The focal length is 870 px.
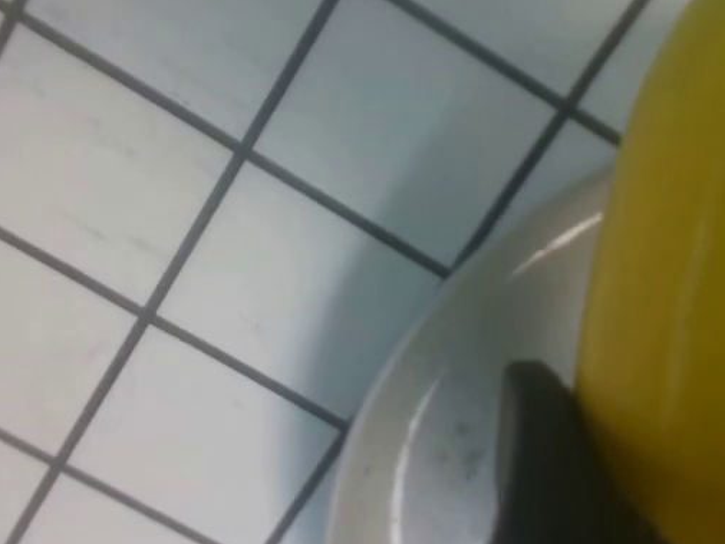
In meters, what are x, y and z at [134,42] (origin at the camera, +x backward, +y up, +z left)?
(-0.166, 0.044, 0.043)

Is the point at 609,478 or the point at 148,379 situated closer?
the point at 609,478

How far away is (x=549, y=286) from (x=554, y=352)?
0.044 feet

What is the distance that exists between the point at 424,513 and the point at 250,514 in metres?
0.037

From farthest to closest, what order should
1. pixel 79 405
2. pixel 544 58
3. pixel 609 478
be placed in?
pixel 79 405, pixel 544 58, pixel 609 478

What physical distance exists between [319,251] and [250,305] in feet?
0.061

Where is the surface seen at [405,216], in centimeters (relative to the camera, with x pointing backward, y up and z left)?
(-17.1, 1.1, -0.8)

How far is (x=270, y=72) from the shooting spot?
6.60 inches

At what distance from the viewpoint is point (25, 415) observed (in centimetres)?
18.5

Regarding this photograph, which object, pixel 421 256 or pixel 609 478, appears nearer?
pixel 609 478

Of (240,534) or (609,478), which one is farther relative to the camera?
(240,534)

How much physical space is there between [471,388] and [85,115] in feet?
0.305

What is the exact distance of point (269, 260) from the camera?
174 millimetres

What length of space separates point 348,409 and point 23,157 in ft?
0.270

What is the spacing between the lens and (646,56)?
0.535 feet

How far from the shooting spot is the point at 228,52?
0.167m

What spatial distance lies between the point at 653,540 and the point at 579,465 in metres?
0.016

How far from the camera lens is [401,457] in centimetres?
18.3

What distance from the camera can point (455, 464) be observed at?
18.2cm

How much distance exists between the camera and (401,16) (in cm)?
16.5

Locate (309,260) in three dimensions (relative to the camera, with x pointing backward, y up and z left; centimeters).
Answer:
(-17.4, 0.2, 1.1)

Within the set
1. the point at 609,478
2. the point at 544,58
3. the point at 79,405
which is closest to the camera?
the point at 609,478

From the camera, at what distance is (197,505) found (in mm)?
190
